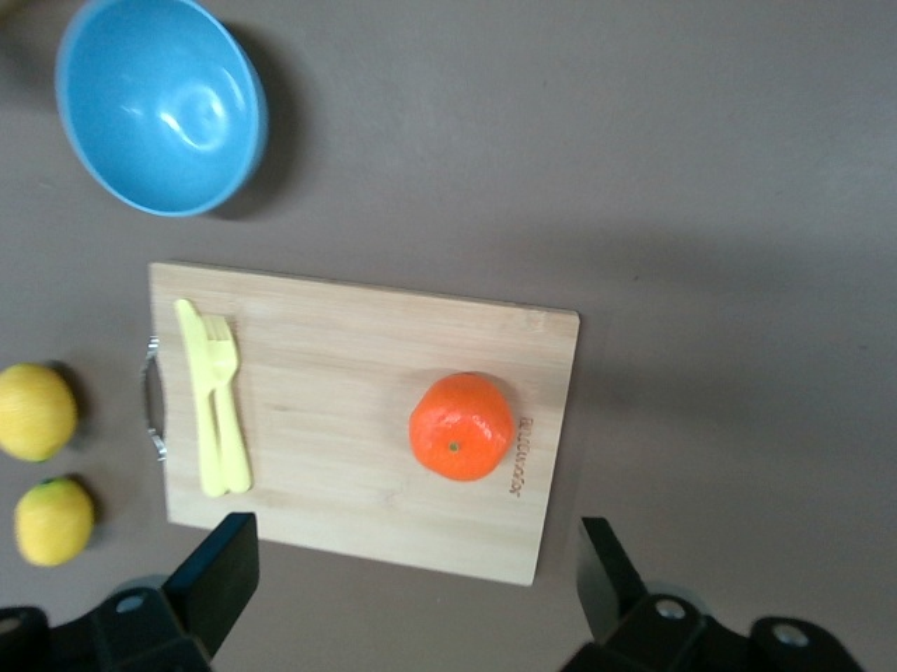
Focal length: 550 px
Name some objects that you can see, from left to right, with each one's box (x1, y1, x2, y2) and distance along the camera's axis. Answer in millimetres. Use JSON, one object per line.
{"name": "yellow lemon", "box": [0, 363, 77, 462], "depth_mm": 438}
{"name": "yellow lemon", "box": [14, 477, 94, 567], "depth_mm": 472}
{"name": "blue bowl", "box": [56, 0, 268, 216], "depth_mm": 374}
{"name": "wooden cutting board", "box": [150, 263, 579, 585], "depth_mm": 425}
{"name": "yellow knife", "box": [174, 298, 227, 497], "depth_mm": 422}
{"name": "yellow fork", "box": [202, 315, 252, 493], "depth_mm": 425}

